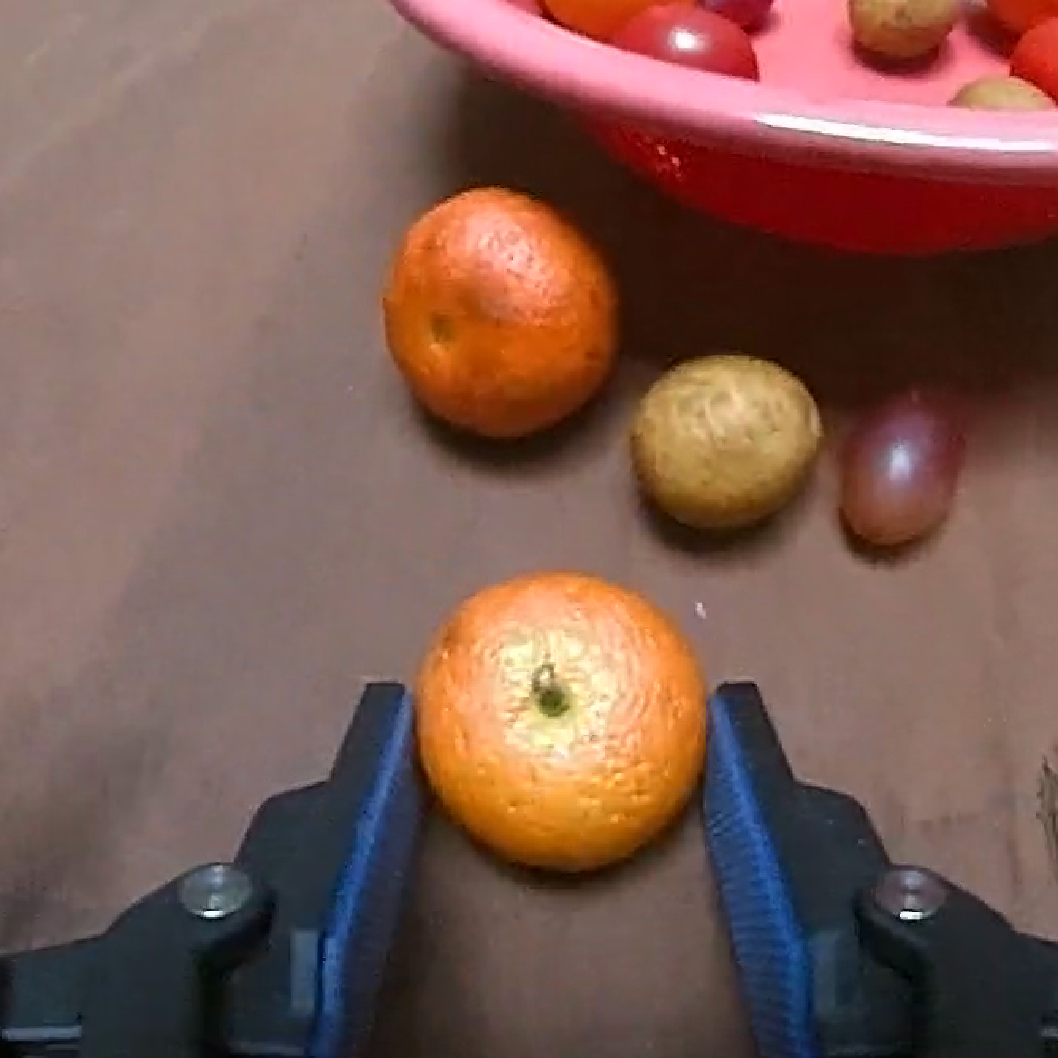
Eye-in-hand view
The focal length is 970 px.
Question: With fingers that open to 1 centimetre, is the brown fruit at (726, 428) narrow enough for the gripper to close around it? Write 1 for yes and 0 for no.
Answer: 0

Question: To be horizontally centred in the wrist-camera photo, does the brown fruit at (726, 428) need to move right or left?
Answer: Left.

